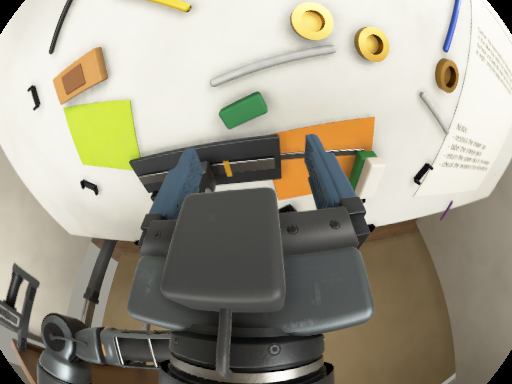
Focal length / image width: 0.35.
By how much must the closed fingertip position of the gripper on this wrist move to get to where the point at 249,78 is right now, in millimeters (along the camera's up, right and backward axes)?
(105, -3, -37)

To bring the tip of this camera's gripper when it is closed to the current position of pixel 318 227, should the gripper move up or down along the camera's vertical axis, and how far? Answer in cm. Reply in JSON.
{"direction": "down", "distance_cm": 4.8}

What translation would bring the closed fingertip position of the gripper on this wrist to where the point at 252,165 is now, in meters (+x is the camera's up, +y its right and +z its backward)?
(0.005, 0.000, -0.109)

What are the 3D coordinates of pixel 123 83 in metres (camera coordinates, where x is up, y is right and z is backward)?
(0.154, -0.188, -0.176)

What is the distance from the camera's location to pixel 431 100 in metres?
0.174

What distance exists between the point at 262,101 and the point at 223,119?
5.3cm

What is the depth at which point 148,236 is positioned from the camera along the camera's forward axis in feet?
0.243

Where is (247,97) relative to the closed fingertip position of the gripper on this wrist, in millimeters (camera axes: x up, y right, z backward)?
(80, -6, -43)

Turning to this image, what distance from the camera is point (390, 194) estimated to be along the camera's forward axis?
1.107ft

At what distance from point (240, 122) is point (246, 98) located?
0.032 m

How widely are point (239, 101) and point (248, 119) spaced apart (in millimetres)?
26

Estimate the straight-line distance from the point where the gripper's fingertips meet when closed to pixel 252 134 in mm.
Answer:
106

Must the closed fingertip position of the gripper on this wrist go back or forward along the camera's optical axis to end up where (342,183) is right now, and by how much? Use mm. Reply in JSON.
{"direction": "back", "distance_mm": 59}

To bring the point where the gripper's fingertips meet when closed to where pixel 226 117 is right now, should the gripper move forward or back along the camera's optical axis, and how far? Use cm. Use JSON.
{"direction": "forward", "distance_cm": 5.5}

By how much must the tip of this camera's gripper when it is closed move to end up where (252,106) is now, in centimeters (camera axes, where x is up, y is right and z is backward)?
(6.8, 0.0, -4.5)

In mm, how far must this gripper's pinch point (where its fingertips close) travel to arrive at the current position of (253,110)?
81

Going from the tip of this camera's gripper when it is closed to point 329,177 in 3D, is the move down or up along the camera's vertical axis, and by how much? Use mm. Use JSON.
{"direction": "down", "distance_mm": 25}

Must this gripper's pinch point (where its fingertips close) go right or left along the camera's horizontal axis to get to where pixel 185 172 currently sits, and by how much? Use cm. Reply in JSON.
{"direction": "left", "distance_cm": 4.7}

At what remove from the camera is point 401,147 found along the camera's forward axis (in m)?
0.249

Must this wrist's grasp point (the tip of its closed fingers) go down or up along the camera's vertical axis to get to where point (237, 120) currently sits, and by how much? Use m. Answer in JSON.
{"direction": "up", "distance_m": 0.055}
